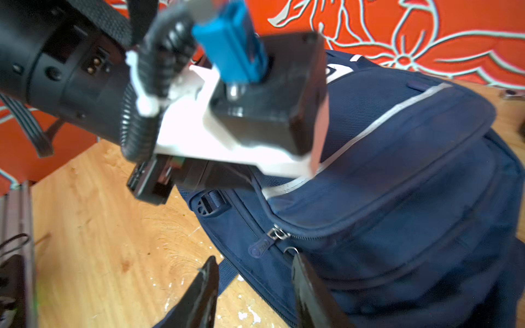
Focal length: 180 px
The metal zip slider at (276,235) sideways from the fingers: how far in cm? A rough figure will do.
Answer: 2 centimeters to the right
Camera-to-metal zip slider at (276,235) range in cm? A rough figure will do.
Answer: 16 centimeters
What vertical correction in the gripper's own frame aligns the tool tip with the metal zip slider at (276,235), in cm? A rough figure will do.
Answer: 4 centimeters down
